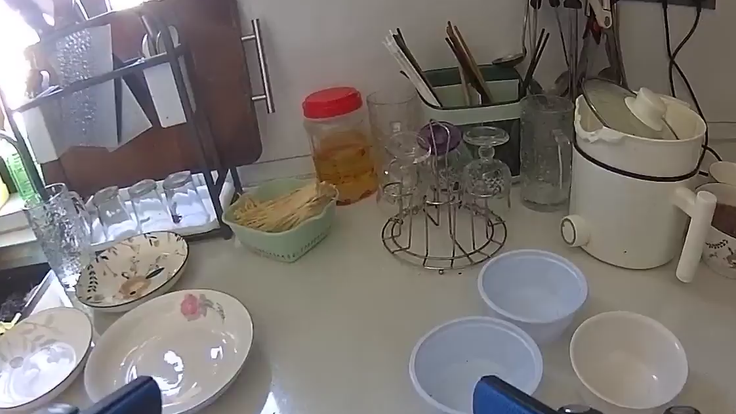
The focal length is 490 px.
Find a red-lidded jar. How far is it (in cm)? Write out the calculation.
Position in the image: (334, 114)
Endpoints: (311, 151), (370, 139)
Apparent size = sqrt((370 - 311)^2 + (151 - 139)^2) = 60 px
Real size: about 9.2 cm
Distance = focal length * real size / apparent size = 490 * 9.2 / 60 = 75.1 cm
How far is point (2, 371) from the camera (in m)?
0.545
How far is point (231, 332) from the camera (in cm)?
53.8
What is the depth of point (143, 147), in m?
0.745
